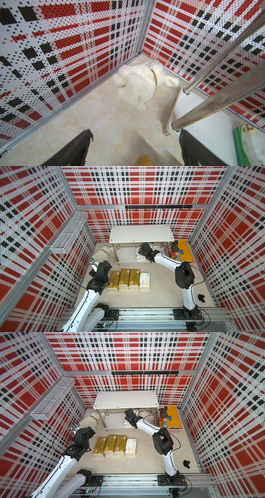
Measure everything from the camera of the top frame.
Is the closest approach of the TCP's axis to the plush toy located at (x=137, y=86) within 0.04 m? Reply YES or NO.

NO

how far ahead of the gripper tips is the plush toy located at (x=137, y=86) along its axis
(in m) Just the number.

0.193

